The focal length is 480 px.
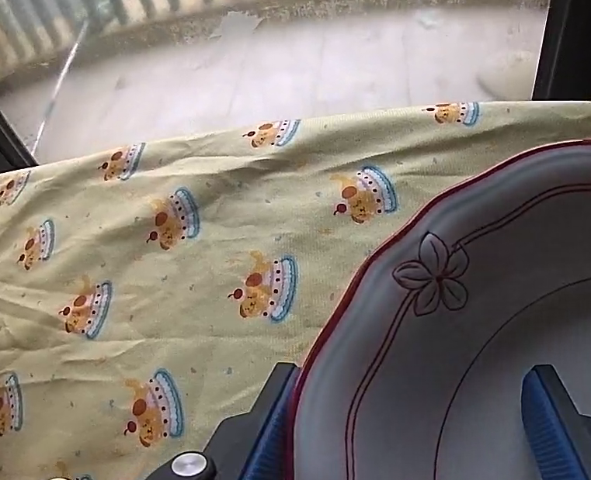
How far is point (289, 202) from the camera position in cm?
27.8

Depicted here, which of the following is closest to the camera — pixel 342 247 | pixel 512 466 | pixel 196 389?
pixel 512 466

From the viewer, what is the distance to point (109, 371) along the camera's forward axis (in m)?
0.246

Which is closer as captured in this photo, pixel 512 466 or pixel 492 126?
pixel 512 466

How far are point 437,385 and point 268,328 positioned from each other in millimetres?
135

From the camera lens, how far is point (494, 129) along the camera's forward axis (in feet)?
0.893

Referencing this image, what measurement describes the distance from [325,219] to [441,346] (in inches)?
6.20

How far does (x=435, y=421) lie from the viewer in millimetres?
111

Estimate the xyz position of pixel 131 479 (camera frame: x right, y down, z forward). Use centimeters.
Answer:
(-9.0, 11.7, 21.1)

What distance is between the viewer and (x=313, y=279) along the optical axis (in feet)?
0.813

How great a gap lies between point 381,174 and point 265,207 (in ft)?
0.232

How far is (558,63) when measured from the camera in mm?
416

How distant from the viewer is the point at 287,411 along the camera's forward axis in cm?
10.4

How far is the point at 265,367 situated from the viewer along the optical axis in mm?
227

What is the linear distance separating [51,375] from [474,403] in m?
0.244

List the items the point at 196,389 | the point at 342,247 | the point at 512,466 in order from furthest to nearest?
the point at 342,247
the point at 196,389
the point at 512,466

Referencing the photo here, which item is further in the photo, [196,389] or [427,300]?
[196,389]

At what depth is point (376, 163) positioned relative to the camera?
28.0 centimetres

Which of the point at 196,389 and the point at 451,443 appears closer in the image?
the point at 451,443

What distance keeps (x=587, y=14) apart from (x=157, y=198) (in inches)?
15.94

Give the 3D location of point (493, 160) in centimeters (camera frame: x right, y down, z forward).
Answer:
(11.6, -4.8, 26.5)

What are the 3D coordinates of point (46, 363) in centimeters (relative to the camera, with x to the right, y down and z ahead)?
(-15.7, 7.2, 25.9)

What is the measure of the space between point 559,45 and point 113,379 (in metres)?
0.480
